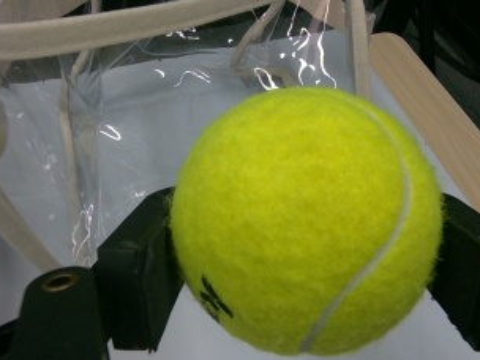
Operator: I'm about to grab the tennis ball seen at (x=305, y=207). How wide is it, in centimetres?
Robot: 5.8 cm
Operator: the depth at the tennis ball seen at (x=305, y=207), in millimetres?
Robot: 62 mm
